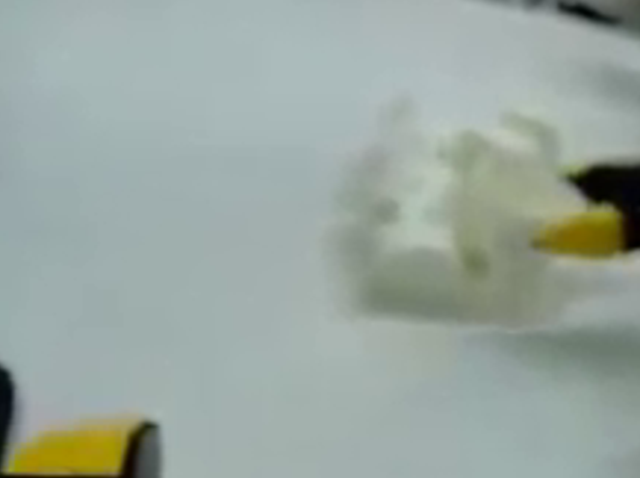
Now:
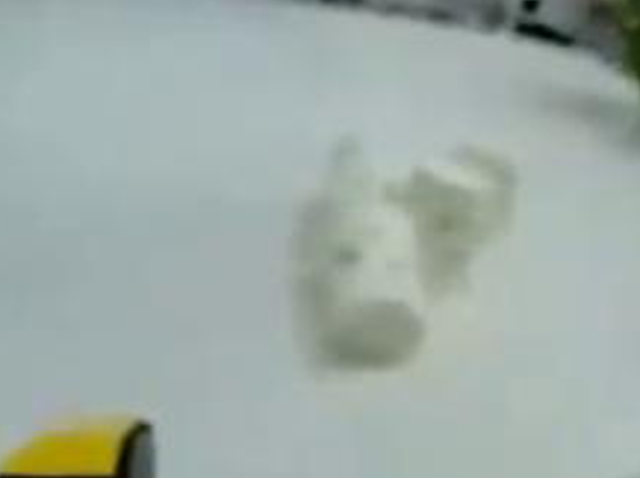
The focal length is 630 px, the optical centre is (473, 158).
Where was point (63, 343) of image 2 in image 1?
[110, 279]
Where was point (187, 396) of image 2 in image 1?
[224, 342]
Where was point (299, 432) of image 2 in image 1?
[338, 373]
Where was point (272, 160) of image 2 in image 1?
[319, 118]
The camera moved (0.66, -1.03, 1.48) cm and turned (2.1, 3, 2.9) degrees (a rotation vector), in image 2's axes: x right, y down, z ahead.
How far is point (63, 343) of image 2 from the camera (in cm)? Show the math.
In image 1: (110, 279)
Lens distortion: too large to triangulate
Estimated depth ≈ 27.0 cm
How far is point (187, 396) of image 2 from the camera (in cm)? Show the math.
In image 1: (224, 342)
Lens distortion: too large to triangulate
Estimated depth ≈ 27.5 cm
